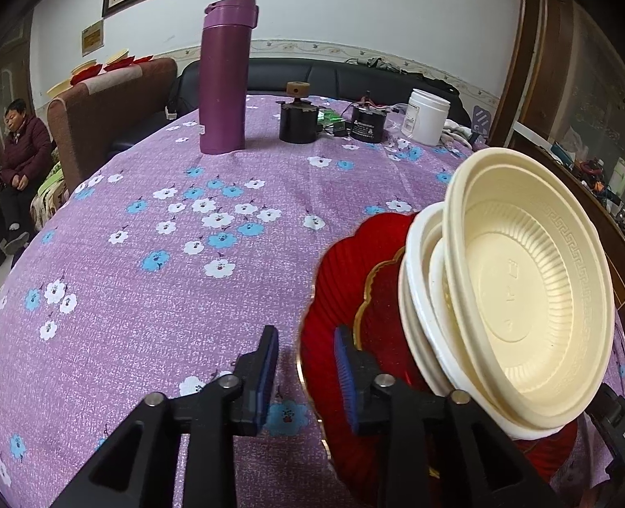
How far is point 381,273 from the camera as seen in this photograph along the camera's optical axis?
0.458ft

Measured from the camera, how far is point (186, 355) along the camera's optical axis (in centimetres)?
12.3

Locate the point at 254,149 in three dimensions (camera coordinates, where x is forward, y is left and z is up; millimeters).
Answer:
(315, 78, 142)

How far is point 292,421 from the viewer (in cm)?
10.7

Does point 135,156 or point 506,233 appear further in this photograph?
point 135,156

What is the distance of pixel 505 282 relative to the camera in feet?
0.395

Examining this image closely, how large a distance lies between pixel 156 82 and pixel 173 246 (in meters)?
1.655

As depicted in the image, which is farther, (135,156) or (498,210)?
(135,156)

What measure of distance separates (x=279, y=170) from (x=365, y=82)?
4.299 feet

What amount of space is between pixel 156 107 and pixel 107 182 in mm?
1479

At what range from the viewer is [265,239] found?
19.8cm

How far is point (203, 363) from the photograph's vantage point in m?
0.122

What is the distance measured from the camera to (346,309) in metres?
0.120

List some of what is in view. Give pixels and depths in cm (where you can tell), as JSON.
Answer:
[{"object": "table", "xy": [143, 236], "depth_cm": 18.3}, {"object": "bench", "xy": [144, 93], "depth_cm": 101.7}, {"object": "patterned border strip", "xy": [347, 51]}, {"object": "person", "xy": [21, 154]}, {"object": "red plate", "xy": [344, 277], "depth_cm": 12.8}]

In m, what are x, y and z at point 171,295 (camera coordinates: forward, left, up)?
(0.148, 0.095, -0.027)

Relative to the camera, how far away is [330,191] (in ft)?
0.850

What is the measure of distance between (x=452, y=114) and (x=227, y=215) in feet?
5.215

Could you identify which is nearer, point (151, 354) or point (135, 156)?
point (151, 354)
